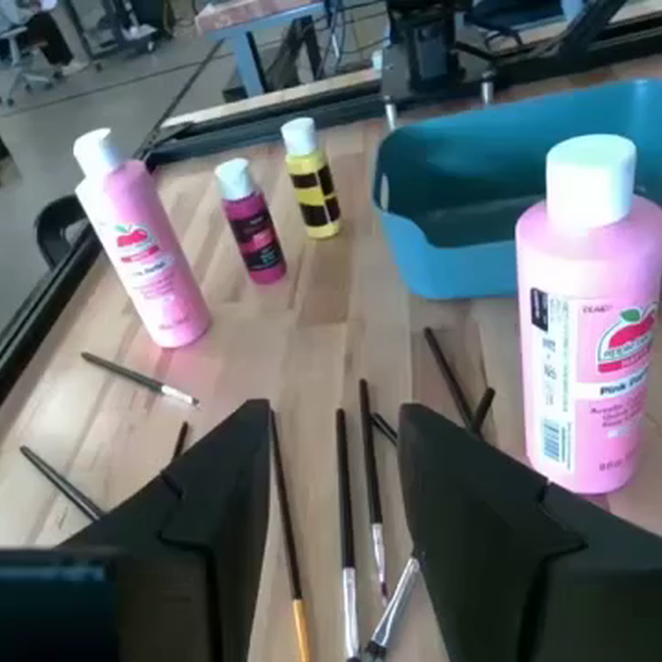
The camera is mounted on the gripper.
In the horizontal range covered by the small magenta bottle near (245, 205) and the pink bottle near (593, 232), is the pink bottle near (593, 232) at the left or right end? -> right
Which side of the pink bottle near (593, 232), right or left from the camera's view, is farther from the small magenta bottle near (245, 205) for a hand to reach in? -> right
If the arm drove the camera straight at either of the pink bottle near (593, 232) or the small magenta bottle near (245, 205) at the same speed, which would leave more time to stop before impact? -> the small magenta bottle
